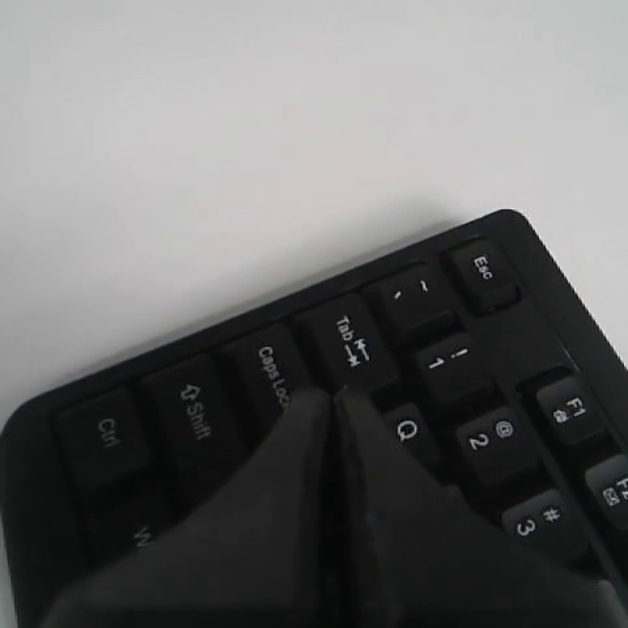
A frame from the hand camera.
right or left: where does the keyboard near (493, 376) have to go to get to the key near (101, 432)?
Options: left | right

left

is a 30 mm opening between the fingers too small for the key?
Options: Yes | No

No

